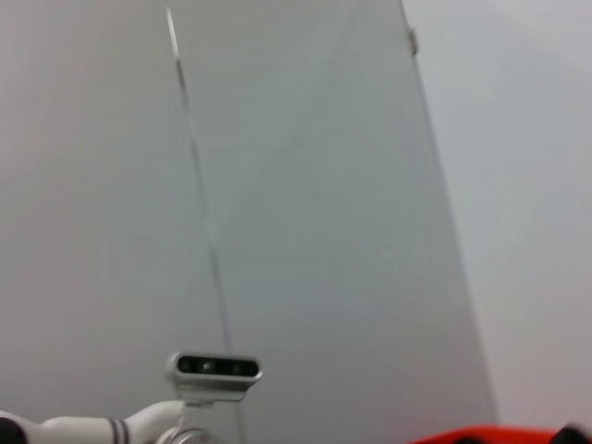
The camera is separated from point column 176, row 94 by 85 centimeters.
The real-world distance between point column 214, row 327 and point column 6, row 196 is approximately 33 centimeters.
The real-world distance between point column 176, row 94 and point column 203, row 100 is approximately 4 centimeters.
In camera coordinates, point column 438, row 323 has a depth of 88 centimeters.
